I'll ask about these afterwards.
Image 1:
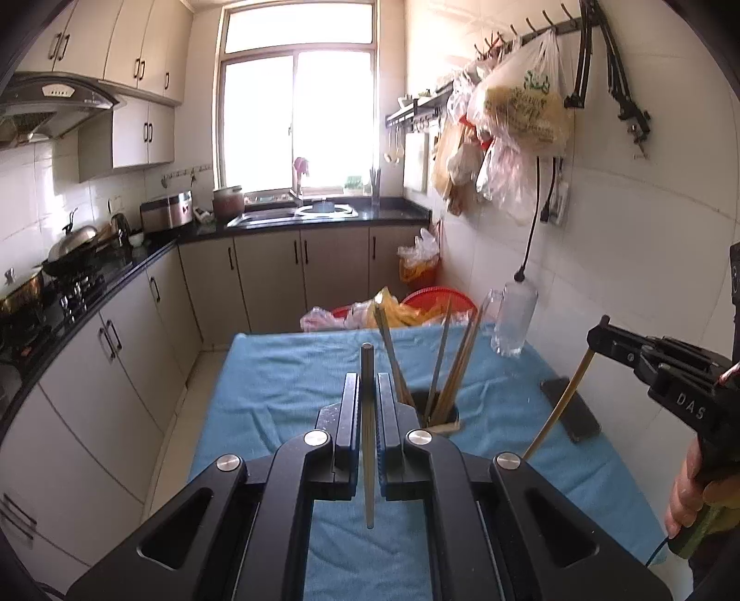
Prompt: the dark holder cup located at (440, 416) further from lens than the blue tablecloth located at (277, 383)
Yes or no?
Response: no

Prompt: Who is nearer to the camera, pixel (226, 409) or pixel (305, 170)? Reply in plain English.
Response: In the depth comparison of pixel (226, 409) and pixel (305, 170), the closer one is pixel (226, 409).

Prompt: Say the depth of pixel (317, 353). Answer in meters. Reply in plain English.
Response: From the viewpoint of this photo, pixel (317, 353) is 0.582 m away.

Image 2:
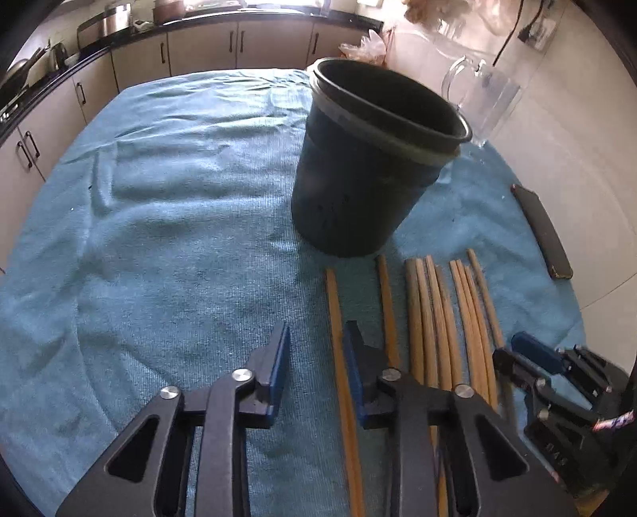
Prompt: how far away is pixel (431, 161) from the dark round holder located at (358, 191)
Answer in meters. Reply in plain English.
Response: The 3D distance between the dark round holder located at (358, 191) and pixel (431, 161) comes to 0.036 m.

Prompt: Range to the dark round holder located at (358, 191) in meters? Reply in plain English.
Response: The depth of the dark round holder located at (358, 191) is 0.106 m.

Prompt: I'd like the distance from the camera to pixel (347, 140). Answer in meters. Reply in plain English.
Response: In camera coordinates, pixel (347, 140) has a depth of 0.087 m.

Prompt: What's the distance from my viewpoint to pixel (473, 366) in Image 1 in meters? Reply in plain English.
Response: The distance between the lens and pixel (473, 366) in Image 1 is 0.553 m.

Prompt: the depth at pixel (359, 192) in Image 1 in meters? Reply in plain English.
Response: Along the camera's viewing axis, pixel (359, 192) in Image 1 is 1.909 m out.

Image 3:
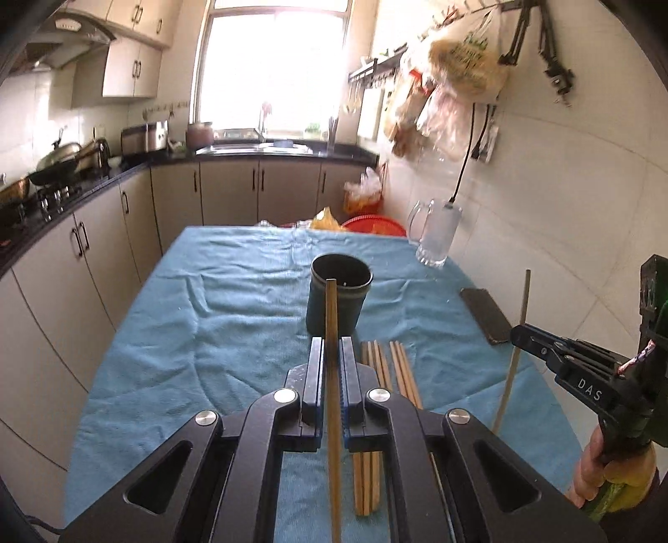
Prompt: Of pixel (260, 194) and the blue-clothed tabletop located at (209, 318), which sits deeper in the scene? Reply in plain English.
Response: Of pixel (260, 194) and the blue-clothed tabletop located at (209, 318), the one farther from the camera is pixel (260, 194).

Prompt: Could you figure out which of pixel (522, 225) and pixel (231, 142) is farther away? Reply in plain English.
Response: Ranking pixel (522, 225) and pixel (231, 142) by depth, the farther comes out as pixel (231, 142).

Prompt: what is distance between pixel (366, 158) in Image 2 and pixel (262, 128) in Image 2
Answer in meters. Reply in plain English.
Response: Taking depth into account, pixel (366, 158) in Image 2 and pixel (262, 128) in Image 2 are 0.171 m apart.

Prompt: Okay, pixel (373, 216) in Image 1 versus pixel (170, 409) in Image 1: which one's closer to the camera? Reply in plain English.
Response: Weighing pixel (373, 216) in Image 1 against pixel (170, 409) in Image 1 for camera distance, the nearer is pixel (170, 409) in Image 1.

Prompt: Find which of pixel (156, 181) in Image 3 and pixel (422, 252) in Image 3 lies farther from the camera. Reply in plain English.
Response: As for pixel (156, 181) in Image 3 and pixel (422, 252) in Image 3, the farther away is pixel (156, 181) in Image 3.

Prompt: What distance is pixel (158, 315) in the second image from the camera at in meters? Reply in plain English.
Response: The distance between the camera and pixel (158, 315) in the second image comes out to 0.116 m.

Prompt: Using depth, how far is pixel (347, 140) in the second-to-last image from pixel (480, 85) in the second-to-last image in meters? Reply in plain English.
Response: The straight-line distance between pixel (347, 140) in the second-to-last image and pixel (480, 85) in the second-to-last image is 0.379 m.

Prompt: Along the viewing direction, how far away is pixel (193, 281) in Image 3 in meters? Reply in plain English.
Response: The z-distance from the camera to pixel (193, 281) in Image 3 is 0.411 m.

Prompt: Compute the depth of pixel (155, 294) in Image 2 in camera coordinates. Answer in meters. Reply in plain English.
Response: The depth of pixel (155, 294) in Image 2 is 0.121 m.

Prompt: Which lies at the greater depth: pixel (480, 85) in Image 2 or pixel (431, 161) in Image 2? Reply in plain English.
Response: For pixel (480, 85) in Image 2 versus pixel (431, 161) in Image 2, the deeper object is pixel (480, 85) in Image 2.

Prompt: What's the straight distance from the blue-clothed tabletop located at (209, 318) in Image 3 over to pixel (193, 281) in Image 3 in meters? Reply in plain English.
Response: Taking depth into account, the blue-clothed tabletop located at (209, 318) in Image 3 and pixel (193, 281) in Image 3 are 0.102 m apart.

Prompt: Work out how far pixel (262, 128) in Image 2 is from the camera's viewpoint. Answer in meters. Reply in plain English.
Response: The distance from the camera to pixel (262, 128) in Image 2 is 0.212 m.

